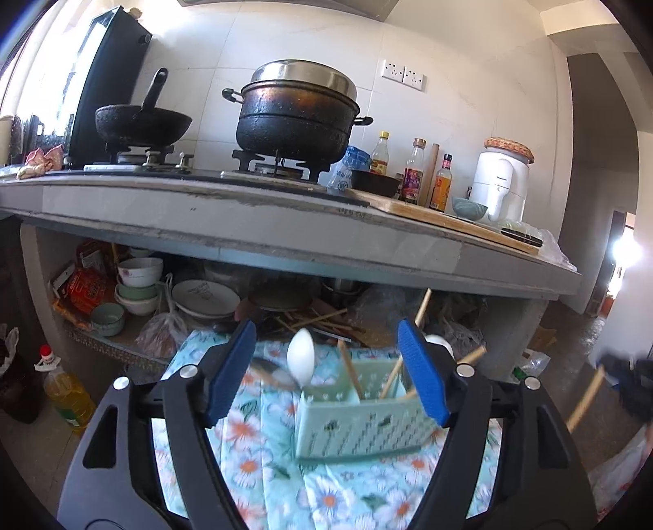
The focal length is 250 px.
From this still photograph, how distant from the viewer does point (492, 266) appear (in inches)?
15.29

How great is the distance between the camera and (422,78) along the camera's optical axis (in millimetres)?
753

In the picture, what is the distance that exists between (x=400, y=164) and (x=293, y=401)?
0.834m

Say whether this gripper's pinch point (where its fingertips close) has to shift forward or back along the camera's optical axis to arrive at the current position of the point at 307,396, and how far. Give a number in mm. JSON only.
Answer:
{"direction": "forward", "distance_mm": 77}

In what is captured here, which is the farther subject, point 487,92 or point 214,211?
point 487,92

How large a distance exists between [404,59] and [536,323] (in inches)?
41.68

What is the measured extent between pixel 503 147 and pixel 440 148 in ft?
0.859

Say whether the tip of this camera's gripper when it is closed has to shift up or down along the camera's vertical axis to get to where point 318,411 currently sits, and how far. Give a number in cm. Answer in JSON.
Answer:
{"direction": "down", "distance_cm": 10.5}

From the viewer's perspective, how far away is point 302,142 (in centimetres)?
45.2

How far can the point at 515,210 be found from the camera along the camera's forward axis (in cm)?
70.1

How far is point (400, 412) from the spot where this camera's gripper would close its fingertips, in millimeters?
171

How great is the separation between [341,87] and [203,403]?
55.5 cm

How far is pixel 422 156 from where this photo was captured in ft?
2.360

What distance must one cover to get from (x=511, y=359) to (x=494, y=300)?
21.4 cm

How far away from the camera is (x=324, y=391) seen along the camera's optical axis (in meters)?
0.256

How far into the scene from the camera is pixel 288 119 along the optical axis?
0.425m

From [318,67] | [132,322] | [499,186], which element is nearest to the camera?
[318,67]

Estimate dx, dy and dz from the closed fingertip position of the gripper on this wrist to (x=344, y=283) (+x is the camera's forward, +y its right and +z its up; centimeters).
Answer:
(71.9, 5.5, -4.5)

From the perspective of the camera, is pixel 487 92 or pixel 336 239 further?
pixel 487 92

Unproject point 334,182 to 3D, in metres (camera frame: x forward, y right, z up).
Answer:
(0.804, 0.021, 0.257)

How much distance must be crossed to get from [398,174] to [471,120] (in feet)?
1.493

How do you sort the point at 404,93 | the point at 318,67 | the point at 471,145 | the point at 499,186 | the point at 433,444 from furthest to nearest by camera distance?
the point at 471,145
the point at 404,93
the point at 499,186
the point at 318,67
the point at 433,444

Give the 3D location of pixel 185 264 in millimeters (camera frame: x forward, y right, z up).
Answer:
(780, -503, -17)

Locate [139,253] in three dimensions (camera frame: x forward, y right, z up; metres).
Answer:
(0.708, -0.670, 0.020)

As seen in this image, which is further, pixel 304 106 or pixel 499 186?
pixel 499 186

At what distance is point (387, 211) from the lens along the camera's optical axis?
36.7 centimetres

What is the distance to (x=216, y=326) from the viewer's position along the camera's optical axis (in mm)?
443
